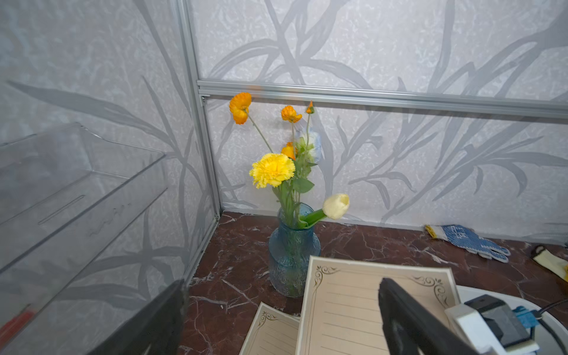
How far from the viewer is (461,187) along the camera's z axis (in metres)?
0.62

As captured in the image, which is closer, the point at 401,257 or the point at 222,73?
the point at 222,73

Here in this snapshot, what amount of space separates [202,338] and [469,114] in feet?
2.62

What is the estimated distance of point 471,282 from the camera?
52.3 cm

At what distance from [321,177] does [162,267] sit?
48.9cm

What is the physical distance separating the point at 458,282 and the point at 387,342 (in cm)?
63.3

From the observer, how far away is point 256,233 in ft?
2.05

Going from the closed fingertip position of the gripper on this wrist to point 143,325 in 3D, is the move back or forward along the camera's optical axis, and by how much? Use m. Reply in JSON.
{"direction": "back", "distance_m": 0.027}

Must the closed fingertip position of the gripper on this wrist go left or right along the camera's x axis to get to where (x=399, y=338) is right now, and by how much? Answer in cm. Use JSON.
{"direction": "right", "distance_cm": 4.7}

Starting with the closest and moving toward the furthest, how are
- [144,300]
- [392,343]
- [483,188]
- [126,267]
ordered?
[392,343] → [126,267] → [144,300] → [483,188]

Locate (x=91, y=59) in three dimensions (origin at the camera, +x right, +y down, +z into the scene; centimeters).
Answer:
(-26.9, -15.5, 27.9)

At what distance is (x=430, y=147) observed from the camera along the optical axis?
56.6 centimetres

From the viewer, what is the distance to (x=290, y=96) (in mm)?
501

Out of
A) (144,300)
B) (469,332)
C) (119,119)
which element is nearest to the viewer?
(469,332)

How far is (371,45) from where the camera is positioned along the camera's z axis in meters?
0.46

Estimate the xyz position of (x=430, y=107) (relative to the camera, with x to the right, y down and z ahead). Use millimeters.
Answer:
(358, -157, 481)

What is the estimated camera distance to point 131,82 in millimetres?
348

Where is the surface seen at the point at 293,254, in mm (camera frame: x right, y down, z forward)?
(22, 155, 421)

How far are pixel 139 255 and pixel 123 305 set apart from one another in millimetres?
82

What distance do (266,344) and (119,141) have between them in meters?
0.45

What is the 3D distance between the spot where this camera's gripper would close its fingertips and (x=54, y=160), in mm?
328

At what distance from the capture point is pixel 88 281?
0.30 meters

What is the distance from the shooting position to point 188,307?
1.468ft

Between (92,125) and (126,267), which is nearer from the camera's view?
(92,125)

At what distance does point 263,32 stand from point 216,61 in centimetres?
13.4

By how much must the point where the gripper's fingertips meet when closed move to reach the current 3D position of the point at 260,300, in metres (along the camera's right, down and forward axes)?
(-0.053, 0.222, 0.371)
